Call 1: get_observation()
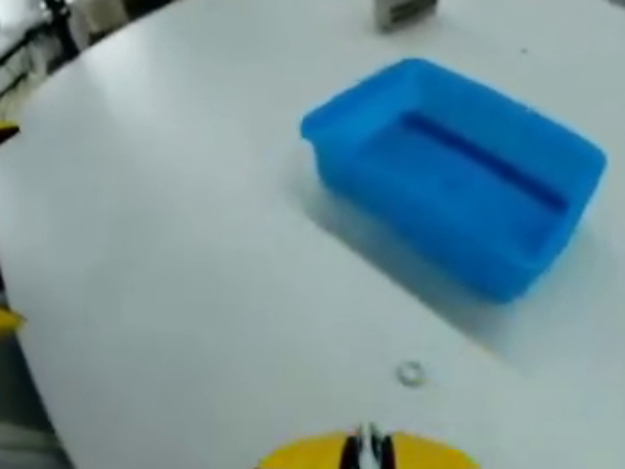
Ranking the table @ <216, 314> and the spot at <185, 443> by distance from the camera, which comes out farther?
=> The table @ <216, 314>.
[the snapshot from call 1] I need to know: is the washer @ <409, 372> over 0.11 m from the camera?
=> Yes.
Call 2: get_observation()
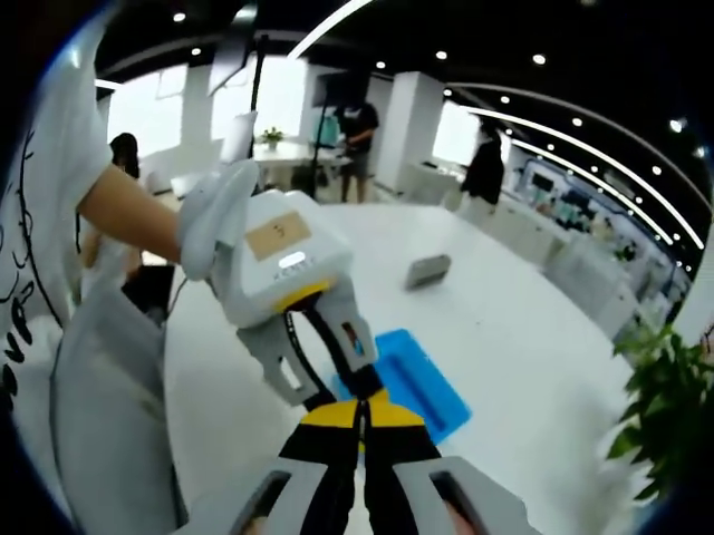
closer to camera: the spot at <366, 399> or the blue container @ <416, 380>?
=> The spot at <366, 399>.
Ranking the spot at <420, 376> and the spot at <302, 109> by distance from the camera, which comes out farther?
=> The spot at <302, 109>.
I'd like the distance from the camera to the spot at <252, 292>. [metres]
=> Approx. 0.086 m.
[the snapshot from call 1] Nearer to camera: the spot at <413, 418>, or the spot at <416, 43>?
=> The spot at <413, 418>.
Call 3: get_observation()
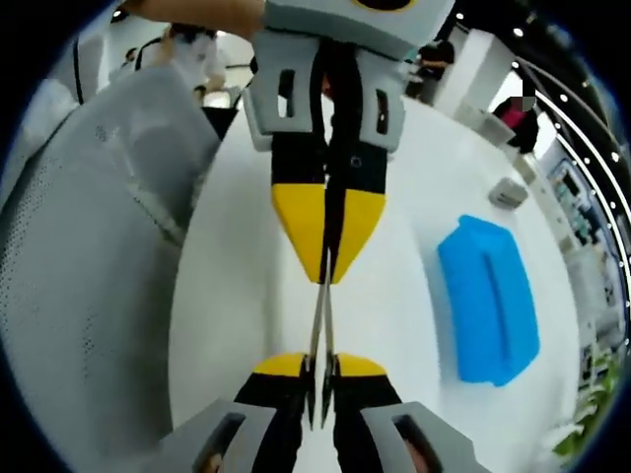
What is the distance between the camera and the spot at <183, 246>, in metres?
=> Approx. 0.160 m.
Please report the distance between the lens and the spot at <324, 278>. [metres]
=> Approx. 0.103 m.
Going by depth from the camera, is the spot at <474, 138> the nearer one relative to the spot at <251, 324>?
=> No.
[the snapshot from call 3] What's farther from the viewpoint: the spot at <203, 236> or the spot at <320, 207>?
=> The spot at <203, 236>.
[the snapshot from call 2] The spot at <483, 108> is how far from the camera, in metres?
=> Approx. 3.539 m.
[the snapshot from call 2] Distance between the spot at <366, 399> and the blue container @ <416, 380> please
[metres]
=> Approx. 0.202 m.
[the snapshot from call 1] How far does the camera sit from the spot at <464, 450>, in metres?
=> Approx. 0.155 m.
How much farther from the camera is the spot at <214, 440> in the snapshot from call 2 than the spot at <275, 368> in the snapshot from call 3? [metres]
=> 0.125 m.
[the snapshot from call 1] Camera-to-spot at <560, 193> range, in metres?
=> Approx. 0.225 m.
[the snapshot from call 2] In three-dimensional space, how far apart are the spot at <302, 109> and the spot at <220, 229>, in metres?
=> Approx. 4.564 m.
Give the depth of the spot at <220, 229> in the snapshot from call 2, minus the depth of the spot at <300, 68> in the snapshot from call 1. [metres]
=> -0.296 m.
